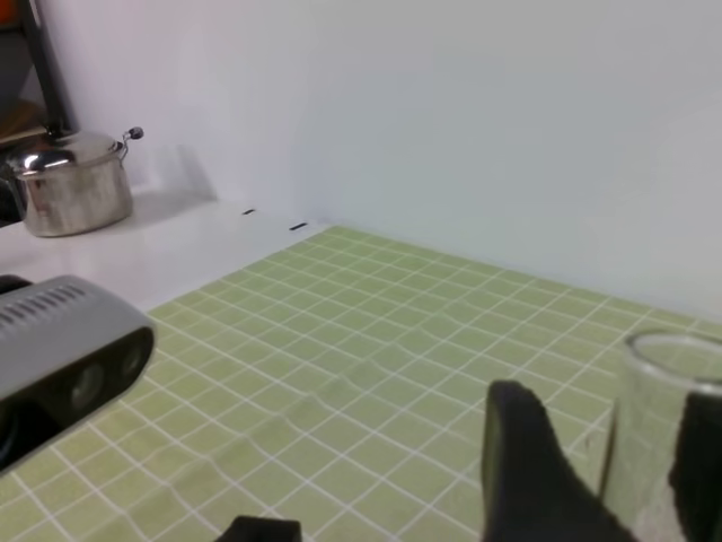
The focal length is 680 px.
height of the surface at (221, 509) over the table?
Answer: 0 mm
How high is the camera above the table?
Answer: 361 mm
